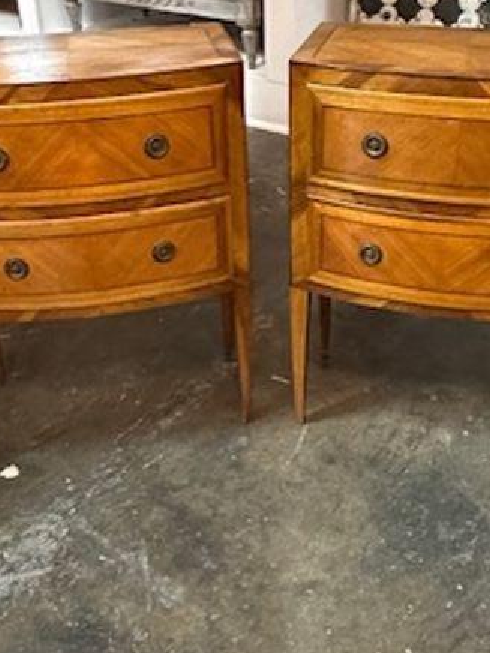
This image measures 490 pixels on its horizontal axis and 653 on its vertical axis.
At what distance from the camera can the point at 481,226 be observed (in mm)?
1143

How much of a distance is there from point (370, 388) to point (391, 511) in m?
0.34

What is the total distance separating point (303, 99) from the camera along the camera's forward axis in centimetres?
114

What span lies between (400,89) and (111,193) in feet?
1.49

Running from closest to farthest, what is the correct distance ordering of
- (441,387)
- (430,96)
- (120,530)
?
1. (430,96)
2. (120,530)
3. (441,387)

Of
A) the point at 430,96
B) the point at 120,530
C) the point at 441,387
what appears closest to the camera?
the point at 430,96

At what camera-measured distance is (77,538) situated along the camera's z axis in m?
1.27

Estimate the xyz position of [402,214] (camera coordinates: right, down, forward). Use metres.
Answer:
(0.24, -0.17, 1.17)

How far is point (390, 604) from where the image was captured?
1134 mm

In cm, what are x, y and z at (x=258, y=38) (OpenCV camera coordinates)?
(5, -106, 282)

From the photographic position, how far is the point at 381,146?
1.13 metres

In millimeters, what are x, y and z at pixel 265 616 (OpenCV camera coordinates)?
(31, 404, 1125)

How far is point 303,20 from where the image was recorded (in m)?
2.57

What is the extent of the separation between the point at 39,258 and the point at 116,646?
57 cm

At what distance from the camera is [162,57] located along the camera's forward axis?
3.88 feet

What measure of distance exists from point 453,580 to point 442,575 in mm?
16

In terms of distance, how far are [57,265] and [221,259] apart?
26 centimetres

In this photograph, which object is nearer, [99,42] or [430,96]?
[430,96]

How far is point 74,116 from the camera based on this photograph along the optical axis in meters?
1.12

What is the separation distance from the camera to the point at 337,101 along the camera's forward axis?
1121mm

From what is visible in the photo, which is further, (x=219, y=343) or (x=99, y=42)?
(x=219, y=343)

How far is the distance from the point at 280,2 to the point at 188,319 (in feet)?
4.32

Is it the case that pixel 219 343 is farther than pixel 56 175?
Yes
